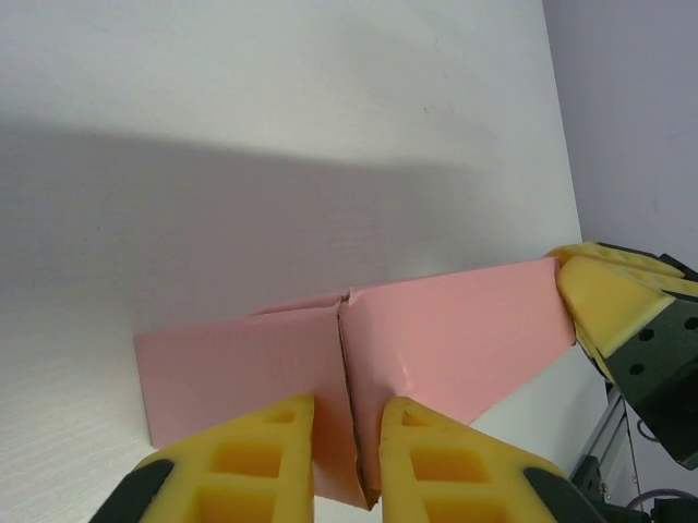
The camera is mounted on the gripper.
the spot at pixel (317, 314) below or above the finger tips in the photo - above
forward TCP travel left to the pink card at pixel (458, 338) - 3.5 cm
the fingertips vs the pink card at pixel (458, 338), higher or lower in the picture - lower
